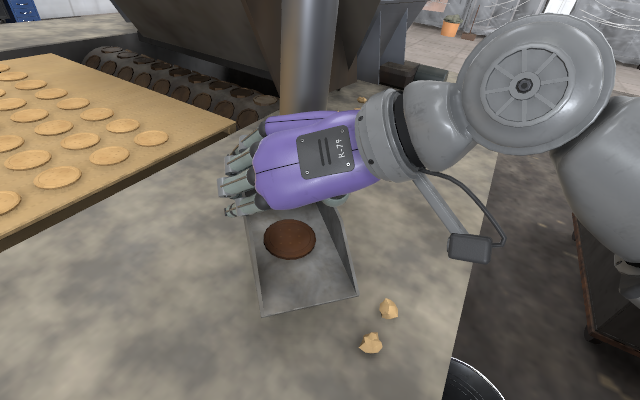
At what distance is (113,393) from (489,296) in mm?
1554

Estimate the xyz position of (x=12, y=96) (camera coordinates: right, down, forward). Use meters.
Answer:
(-0.610, -0.205, 0.630)

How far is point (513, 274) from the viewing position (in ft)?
5.162

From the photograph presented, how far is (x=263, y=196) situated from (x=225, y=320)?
5.47 inches

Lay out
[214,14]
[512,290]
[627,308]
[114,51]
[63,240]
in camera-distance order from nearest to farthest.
[63,240] → [214,14] → [114,51] → [627,308] → [512,290]

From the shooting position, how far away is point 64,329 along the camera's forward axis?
0.927 ft

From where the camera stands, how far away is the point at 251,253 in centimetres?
28.6

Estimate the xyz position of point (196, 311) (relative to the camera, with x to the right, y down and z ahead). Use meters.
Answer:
(-0.120, 0.108, 0.308)

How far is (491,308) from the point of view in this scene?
55.21 inches

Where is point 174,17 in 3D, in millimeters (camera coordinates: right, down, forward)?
(-399, -500, 870)

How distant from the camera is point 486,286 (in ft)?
4.912

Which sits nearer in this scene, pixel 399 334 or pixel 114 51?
pixel 399 334

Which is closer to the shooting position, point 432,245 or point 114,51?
point 432,245

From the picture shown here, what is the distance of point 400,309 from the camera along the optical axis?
0.332 m

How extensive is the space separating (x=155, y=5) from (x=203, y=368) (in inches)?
37.63

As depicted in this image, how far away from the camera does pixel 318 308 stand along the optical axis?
324mm

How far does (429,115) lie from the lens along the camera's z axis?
17.7 cm

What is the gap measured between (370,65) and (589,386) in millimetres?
1397

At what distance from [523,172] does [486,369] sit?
173.2 centimetres

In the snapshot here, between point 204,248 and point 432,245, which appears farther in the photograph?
point 432,245

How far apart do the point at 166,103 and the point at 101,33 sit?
649 mm

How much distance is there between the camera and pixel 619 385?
1.187m

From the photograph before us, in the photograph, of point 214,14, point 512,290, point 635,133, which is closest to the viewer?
point 635,133
